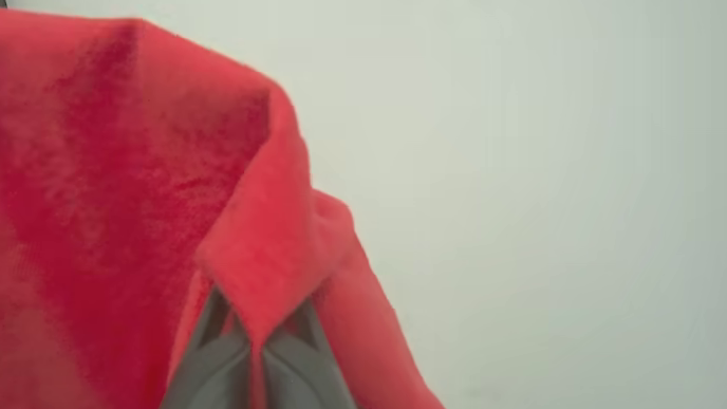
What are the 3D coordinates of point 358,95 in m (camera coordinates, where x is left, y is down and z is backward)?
(0.006, -0.110, -0.553)

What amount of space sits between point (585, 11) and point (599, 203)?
15.6 cm

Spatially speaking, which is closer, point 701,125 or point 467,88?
point 701,125

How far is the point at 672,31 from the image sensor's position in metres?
0.416

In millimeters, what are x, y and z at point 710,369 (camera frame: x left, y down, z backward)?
(-299, 144, -483)

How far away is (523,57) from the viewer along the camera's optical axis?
1.538ft

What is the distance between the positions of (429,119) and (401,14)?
0.099 metres

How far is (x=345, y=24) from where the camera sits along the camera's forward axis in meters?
0.530

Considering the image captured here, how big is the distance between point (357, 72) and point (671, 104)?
0.266 meters

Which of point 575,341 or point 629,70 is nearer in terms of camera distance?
point 629,70

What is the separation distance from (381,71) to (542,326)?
29.8cm

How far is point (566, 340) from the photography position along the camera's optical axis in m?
0.538

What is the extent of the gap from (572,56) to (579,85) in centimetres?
2.3

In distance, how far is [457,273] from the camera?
1.873 feet

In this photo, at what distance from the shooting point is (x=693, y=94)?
0.424 m

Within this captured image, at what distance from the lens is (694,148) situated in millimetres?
436

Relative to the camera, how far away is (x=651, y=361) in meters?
0.505

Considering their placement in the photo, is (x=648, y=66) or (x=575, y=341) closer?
(x=648, y=66)

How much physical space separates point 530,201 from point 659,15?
0.171m

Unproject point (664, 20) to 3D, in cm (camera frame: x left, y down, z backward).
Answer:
(-21.1, -12.9, -41.6)

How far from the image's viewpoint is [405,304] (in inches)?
24.22
